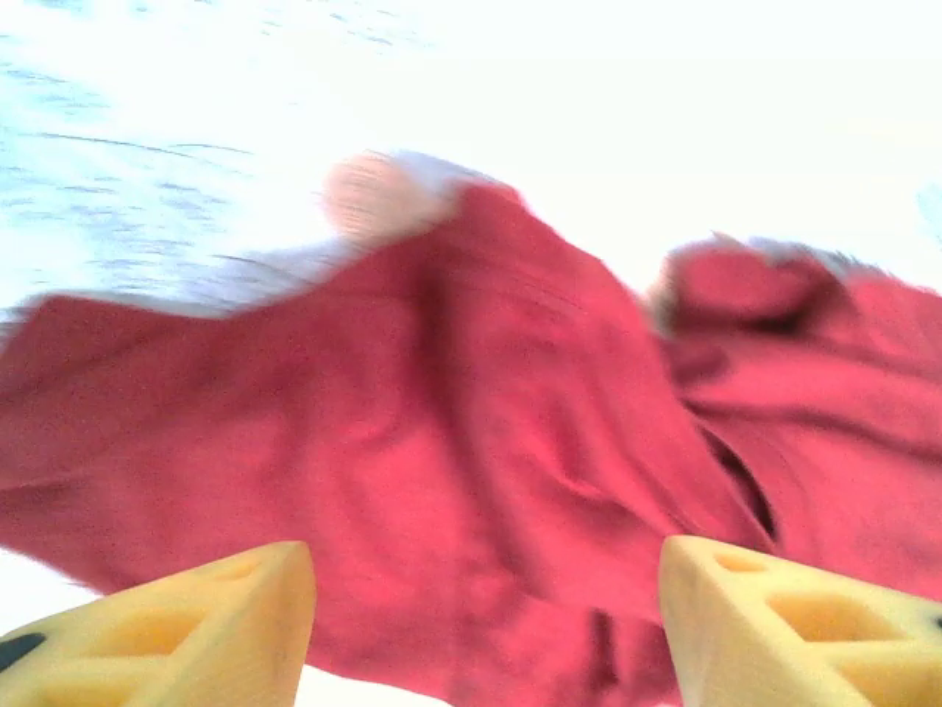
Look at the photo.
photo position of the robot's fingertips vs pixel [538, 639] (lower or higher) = higher
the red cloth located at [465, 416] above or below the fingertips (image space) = above
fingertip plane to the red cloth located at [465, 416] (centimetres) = 9.3
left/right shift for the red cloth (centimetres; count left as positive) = +0.6
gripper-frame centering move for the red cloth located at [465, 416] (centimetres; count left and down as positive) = +0.6, +3.0
